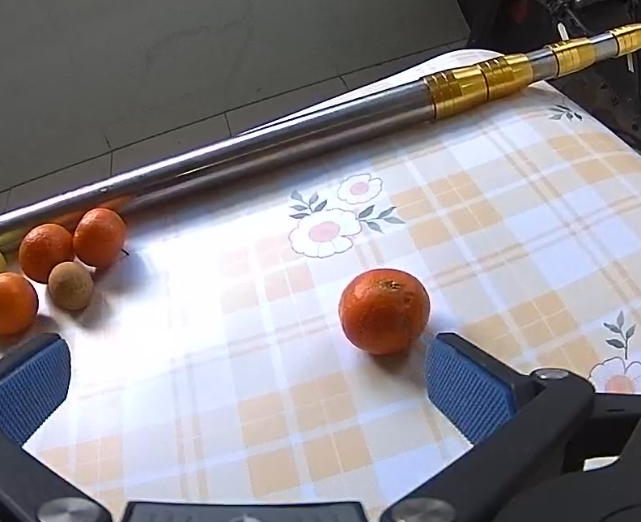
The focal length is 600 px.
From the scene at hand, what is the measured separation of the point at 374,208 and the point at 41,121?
1.229 metres

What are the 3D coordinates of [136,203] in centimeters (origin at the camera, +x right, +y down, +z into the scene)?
(-11.7, -3.5, 37.1)

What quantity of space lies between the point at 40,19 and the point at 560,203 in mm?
1227

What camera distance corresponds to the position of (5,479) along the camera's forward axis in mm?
61

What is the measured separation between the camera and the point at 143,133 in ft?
4.589

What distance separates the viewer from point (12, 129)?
1296mm

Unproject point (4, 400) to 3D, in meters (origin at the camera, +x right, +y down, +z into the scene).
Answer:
(-0.056, 0.027, 0.097)

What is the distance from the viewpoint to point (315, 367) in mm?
266

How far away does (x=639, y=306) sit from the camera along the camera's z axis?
9.65 inches

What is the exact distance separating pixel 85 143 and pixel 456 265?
129.2 centimetres

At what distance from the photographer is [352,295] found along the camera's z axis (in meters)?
0.254

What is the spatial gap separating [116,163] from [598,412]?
1.414m

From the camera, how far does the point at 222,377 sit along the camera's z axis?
0.272 m

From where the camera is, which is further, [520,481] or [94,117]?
[94,117]

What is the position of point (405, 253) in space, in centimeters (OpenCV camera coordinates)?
(4.3, -0.3, 30.3)

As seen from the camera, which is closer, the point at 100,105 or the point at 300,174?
the point at 300,174

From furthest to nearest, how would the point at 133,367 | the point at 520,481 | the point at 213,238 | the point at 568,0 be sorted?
the point at 568,0 > the point at 213,238 > the point at 133,367 > the point at 520,481

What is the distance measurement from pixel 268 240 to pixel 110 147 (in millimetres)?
1201

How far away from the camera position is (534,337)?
249 mm

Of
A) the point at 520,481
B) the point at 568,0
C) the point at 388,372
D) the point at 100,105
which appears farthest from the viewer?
the point at 100,105

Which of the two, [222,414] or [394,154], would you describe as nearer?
[222,414]

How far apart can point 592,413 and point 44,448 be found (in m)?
0.253

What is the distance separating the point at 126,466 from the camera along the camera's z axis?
9.68 inches
